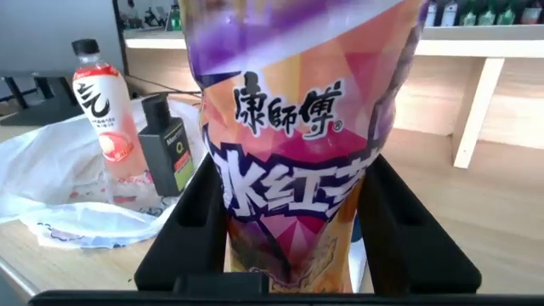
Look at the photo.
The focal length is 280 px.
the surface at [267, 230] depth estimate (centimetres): 9.0
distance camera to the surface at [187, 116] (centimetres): 46.2
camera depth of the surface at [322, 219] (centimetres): 8.8
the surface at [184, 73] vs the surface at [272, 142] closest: surface at [272, 142]
